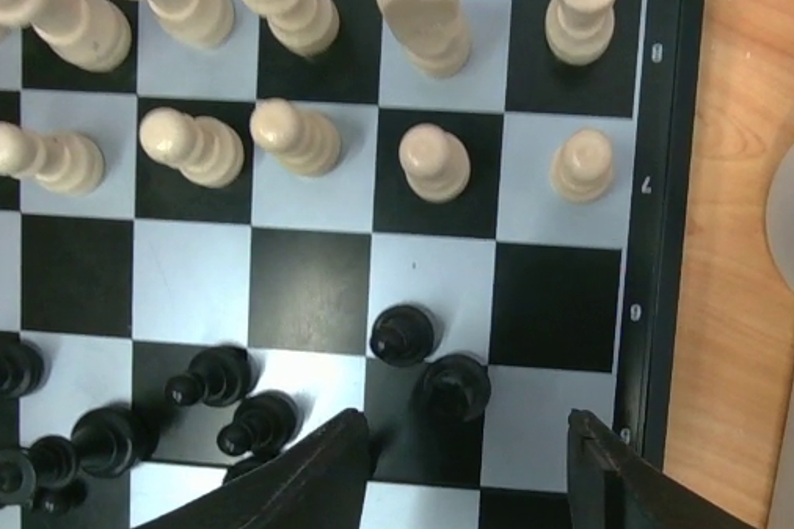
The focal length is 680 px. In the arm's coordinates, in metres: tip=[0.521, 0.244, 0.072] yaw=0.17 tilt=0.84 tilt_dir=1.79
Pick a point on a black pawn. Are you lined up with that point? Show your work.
Black pawn: pixel (214, 383)
Going straight down, the gripper lands at: (474, 413)
Error right in the picture ≈ -0.065 m
Error up in the picture ≈ 0.007 m
Picture right, in the arm's axes = (cos(yaw), sin(yaw)) = (cos(0.17), sin(0.17)) = (0.986, 0.169)
Picture up, in the arm's axes = (-sin(yaw), cos(yaw)) = (-0.169, 0.986)
Move = error right × picture right + error up × picture up = -0.065 × (0.986, 0.169) + 0.007 × (-0.169, 0.986) = (-0.065, -0.004) m
New position = tip + move = (0.521, 0.244) + (-0.065, -0.004) = (0.456, 0.240) m
Distance to move = √((-0.065)² + (-0.004)²) = 0.065 m
Lined up (within 0.02 m)? 0.065 ≥ 0.02, so no
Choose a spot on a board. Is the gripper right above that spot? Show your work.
Board: pixel (154, 269)
Going straight down, the gripper lands at: (474, 413)
Error right in the picture ≈ -0.085 m
Error up in the picture ≈ 0.036 m
Picture right, in the arm's axes = (cos(yaw), sin(yaw)) = (cos(0.17), sin(0.17)) = (0.986, 0.169)
Picture up, in the arm's axes = (-sin(yaw), cos(yaw)) = (-0.169, 0.986)
Move = error right × picture right + error up × picture up = -0.085 × (0.986, 0.169) + 0.036 × (-0.169, 0.986) = (-0.090, 0.021) m
New position = tip + move = (0.521, 0.244) + (-0.090, 0.021) = (0.431, 0.265) m
Distance to move = √((-0.090)² + 0.021²) = 0.092 m
Lined up (within 0.02 m)? 0.092 ≥ 0.02, so no
